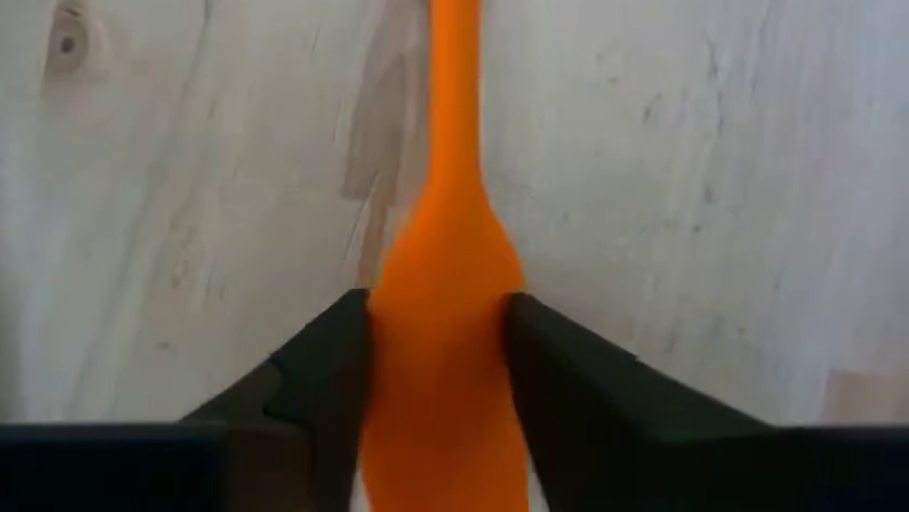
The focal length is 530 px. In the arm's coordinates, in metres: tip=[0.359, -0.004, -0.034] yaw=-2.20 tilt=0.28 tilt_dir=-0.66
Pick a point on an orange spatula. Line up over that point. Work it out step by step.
Orange spatula: at (445, 315)
Where the gripper would land: (437, 314)
Offset right in the image ≈ 0.000 m
Offset up in the image ≈ 0.001 m
Image right, in the arm's axes = (cos(yaw), sin(yaw)) = (cos(-2.20), sin(-2.20)) = (-0.589, -0.808)
Image up, in the arm's axes = (-sin(yaw), cos(yaw)) = (0.808, -0.589)
Move = offset right · image right + offset up · image up = 0.000 · (-0.589, -0.808) + 0.001 · (0.808, -0.589) = (0.001, -0.001) m
Goal = tip + move = (0.359, -0.004) + (0.001, -0.001) = (0.360, -0.005) m
Length of the move = √(0.001² + (-0.001)²) = 0.001 m
Lined up before the move (within 0.02 m)? 0.001 < 0.02, so yes
